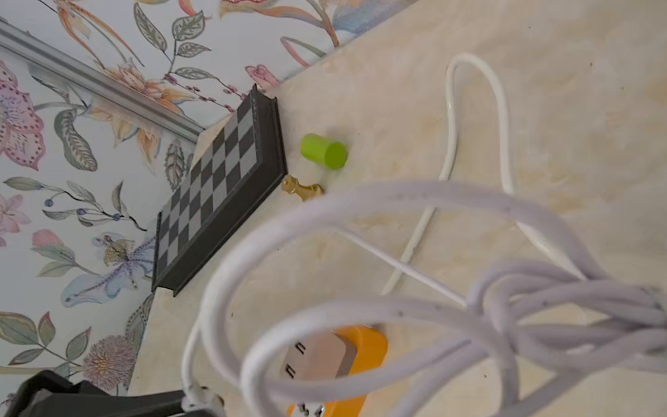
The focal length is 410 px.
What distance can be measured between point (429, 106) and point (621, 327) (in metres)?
0.32

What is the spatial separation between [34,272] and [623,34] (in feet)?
2.79

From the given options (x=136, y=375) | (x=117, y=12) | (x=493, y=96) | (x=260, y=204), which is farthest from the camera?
(x=136, y=375)

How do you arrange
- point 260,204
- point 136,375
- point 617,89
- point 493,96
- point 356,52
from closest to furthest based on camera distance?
point 617,89 → point 493,96 → point 356,52 → point 260,204 → point 136,375

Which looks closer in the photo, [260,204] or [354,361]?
[354,361]

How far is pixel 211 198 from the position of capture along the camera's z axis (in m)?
0.61

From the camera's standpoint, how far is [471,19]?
383 millimetres

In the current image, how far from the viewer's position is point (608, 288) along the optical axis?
3.55 inches

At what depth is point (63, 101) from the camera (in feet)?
2.56

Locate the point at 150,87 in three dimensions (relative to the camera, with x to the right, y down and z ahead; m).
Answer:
(-0.335, -0.204, 0.802)

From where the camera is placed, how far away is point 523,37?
33.1 cm

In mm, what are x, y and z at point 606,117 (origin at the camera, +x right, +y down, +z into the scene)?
(178, -54, 258)

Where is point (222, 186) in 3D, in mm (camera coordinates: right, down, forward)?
(-155, -27, 596)

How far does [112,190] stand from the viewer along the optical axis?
81.0cm

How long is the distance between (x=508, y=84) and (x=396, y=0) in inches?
9.20

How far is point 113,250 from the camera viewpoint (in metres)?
0.80

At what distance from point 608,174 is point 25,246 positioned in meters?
0.83

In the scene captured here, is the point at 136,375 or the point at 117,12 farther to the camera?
the point at 136,375

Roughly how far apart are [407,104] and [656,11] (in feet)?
0.67

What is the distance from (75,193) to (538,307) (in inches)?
33.46

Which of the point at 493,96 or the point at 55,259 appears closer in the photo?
the point at 493,96

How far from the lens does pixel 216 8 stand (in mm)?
580

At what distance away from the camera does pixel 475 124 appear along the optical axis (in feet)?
1.11
